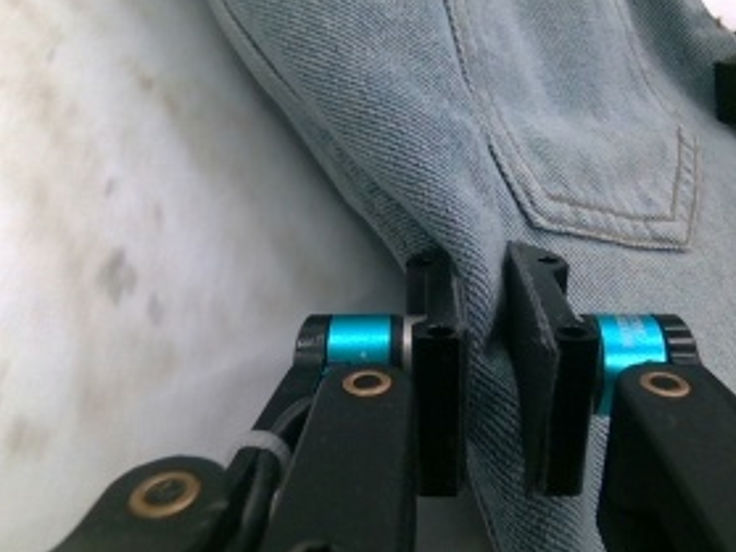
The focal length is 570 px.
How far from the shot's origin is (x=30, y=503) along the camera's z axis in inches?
3.42

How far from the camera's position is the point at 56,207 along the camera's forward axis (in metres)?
0.11

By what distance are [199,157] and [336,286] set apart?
0.04 meters

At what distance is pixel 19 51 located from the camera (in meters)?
0.13

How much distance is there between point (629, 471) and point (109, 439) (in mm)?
78

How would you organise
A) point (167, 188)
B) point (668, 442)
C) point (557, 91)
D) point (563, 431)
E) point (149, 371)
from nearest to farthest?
point (668, 442) < point (563, 431) < point (149, 371) < point (167, 188) < point (557, 91)

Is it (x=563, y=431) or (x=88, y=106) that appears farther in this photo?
(x=88, y=106)

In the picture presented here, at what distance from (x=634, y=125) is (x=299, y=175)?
0.13 meters

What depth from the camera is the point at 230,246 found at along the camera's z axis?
120 mm

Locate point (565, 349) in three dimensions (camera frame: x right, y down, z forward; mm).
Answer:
(28, 10, 77)

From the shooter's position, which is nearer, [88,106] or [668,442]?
[668,442]

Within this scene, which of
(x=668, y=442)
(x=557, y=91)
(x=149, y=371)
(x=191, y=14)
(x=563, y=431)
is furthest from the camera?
(x=557, y=91)

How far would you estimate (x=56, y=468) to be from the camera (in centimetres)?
9.0

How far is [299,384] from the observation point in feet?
0.27

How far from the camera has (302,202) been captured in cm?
13.0

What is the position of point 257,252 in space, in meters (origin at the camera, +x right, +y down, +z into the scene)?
(-0.022, -0.005, 0.121)

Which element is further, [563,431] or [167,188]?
[167,188]

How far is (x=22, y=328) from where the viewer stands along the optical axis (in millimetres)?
100

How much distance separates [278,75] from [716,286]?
0.474 feet

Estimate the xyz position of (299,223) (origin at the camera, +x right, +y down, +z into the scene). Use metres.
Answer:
(-0.015, -0.011, 0.128)

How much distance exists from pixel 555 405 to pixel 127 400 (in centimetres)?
6.9

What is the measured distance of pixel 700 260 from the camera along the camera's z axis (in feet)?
0.57

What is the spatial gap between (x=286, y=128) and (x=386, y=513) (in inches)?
4.27
